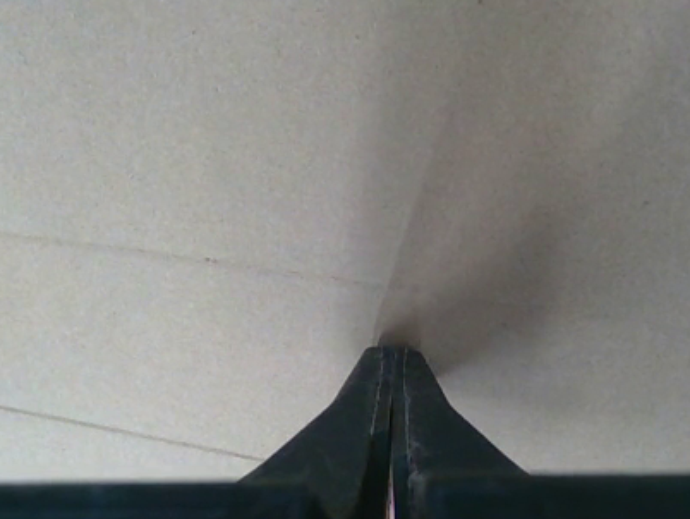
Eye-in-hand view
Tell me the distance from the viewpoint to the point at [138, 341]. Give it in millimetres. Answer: 171
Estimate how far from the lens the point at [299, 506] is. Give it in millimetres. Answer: 38
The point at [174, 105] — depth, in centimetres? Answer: 13.1
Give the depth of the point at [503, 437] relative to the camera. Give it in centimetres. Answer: 15.3
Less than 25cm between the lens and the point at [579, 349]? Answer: yes
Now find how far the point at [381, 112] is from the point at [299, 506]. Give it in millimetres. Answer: 90
